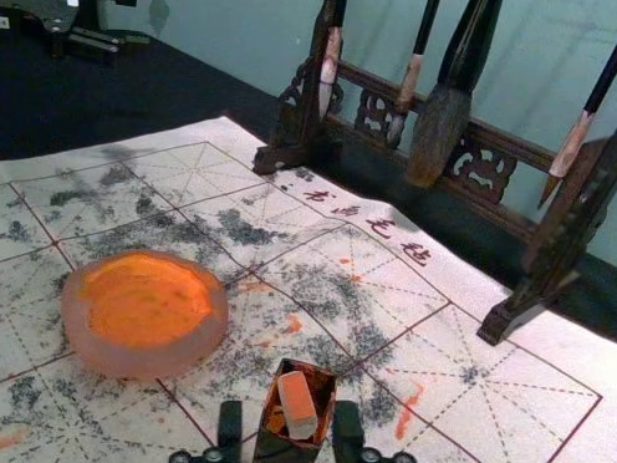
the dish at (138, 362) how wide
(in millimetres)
92 millimetres.

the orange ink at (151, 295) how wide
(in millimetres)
69 millimetres.

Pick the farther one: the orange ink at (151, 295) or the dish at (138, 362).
The orange ink.

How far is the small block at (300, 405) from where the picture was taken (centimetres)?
19.3 centimetres.

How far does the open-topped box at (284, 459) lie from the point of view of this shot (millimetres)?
205 millimetres.

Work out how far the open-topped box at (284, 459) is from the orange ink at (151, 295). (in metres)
0.132 metres.

